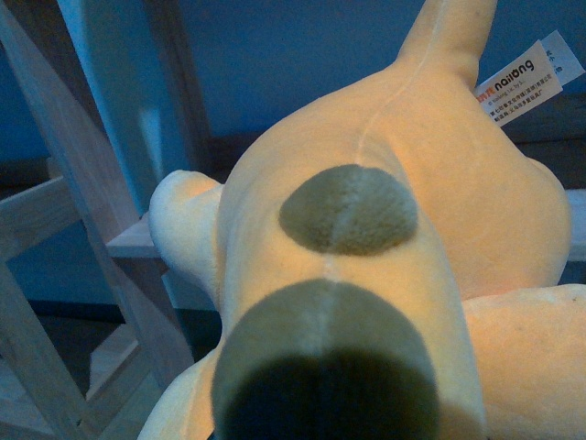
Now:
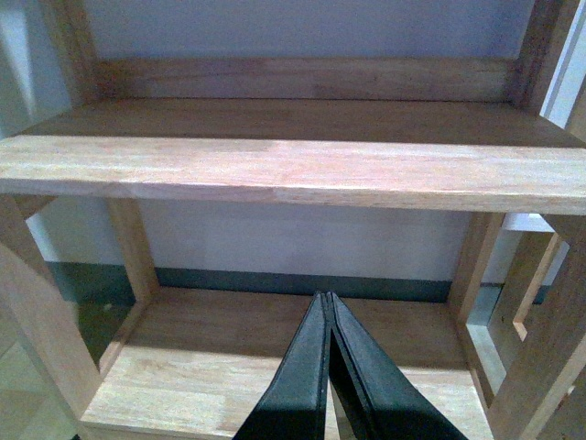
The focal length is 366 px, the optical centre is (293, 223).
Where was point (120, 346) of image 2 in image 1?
hidden
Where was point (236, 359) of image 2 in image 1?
hidden
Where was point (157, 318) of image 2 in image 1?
hidden
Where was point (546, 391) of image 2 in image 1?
out of view
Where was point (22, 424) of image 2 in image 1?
out of view
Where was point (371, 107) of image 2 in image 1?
hidden
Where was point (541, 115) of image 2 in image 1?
out of view
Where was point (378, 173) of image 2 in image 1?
hidden
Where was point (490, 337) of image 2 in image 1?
out of view
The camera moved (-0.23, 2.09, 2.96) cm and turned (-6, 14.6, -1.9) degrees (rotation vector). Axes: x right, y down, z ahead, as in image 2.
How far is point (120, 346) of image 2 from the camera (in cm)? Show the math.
Match in image 1: hidden, so can't triangulate
Depth by eye: about 64.6 cm
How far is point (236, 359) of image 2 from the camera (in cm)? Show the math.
Match in image 1: hidden, so can't triangulate
Depth by eye: about 63.7 cm
